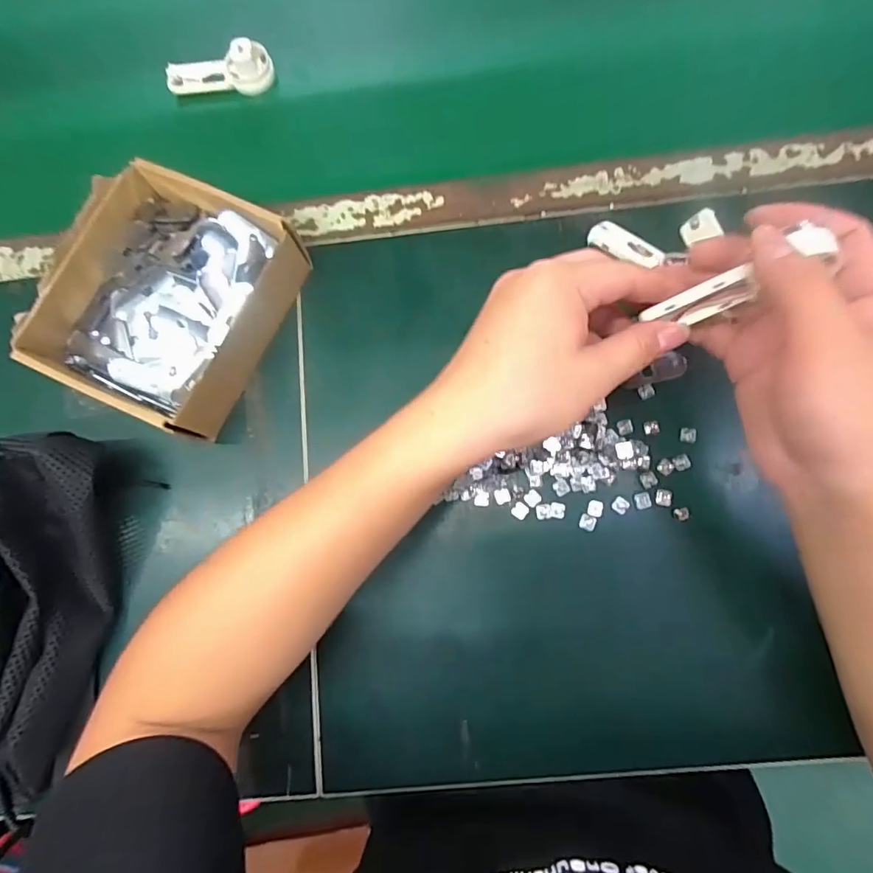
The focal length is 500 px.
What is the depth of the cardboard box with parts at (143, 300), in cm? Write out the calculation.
Endpoints: (218, 188), (108, 404)
True size ~ 18.3 cm
Size in pixels = sqrt((218 - 108)**2 + (404 - 188)**2) = 242 px
Depth = focal length * true size / size in pixels = 500 * 18.3 / 242 = 37.8 cm
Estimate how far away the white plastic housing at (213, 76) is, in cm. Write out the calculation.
Endpoints: (165, 70), (275, 71)
True size ~ 9.6 cm
Size in pixels = sqrt((275 - 165)**2 + (71 - 70)**2) = 110 px
Depth = focal length * true size / size in pixels = 500 * 9.6 / 110 = 43.6 cm
